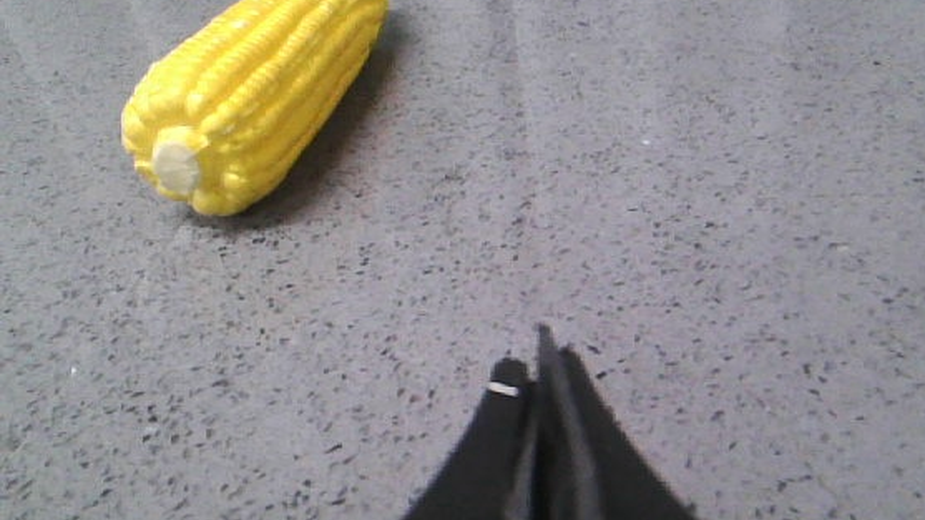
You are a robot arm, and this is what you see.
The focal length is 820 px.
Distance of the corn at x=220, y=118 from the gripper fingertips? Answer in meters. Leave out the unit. 0.16
